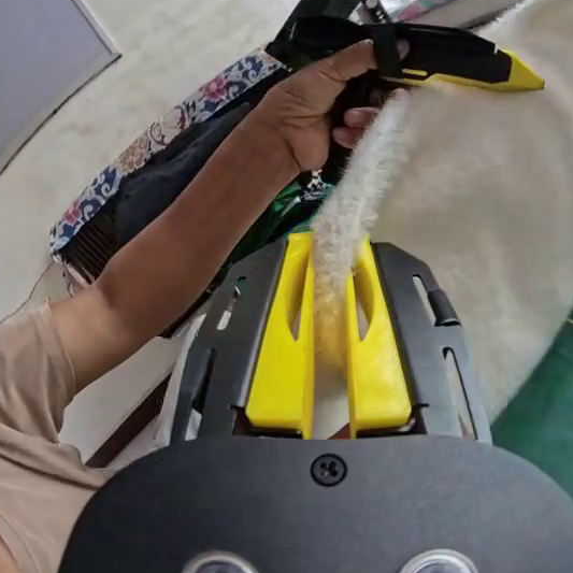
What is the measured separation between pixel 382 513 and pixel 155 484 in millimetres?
41

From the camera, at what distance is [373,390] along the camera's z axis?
67mm

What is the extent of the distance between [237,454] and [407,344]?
0.048 m

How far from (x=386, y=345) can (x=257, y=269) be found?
49 mm

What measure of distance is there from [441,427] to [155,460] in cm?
5.9

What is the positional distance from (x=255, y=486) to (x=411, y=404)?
3.8 centimetres

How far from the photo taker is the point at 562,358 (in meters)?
0.206

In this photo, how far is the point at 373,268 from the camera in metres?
0.096

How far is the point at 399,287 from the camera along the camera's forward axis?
88 mm

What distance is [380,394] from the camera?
0.066 m

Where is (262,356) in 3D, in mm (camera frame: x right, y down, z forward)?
(-6, 18, 78)

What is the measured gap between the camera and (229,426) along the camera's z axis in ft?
0.214

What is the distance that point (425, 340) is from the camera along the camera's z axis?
0.074 metres

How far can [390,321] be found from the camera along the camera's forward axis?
3.16 inches

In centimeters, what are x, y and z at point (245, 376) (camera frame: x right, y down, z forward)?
(-1.0, 2.2, 7.4)

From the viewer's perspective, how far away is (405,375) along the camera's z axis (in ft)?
0.225

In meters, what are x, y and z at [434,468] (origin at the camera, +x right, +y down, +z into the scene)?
(0.025, 0.034, 0.046)
